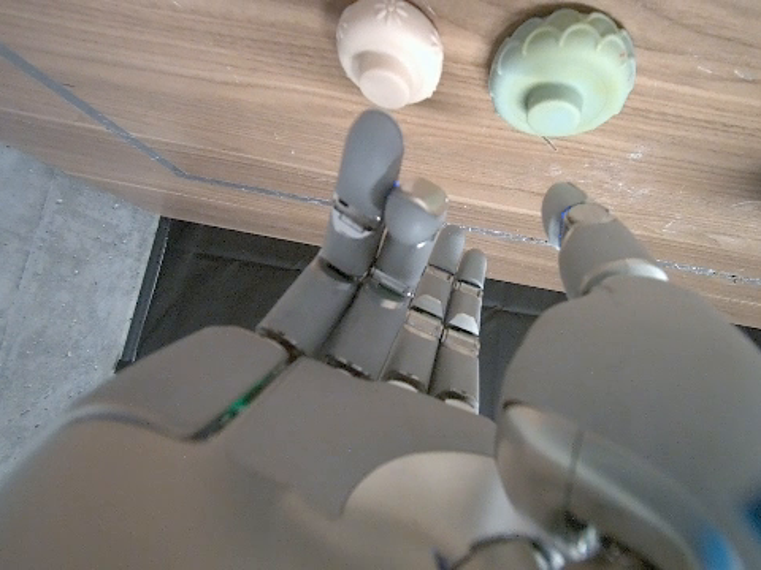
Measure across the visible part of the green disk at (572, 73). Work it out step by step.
True size ≈ 6.1 cm
Edge pixels: (490, 73), (634, 73)
Apparent size = 634 − 490 = 144 px
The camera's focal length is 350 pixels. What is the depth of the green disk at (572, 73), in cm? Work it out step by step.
Depth = focal length × true size / apparent size = 350 × 6.1 / 144 = 14.8 cm
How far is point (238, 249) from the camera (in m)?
0.663
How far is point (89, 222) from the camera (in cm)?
55.1
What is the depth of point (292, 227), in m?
0.548
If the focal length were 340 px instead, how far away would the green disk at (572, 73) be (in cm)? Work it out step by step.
Depth = focal length × true size / apparent size = 340 × 6.1 / 144 = 14.4 cm
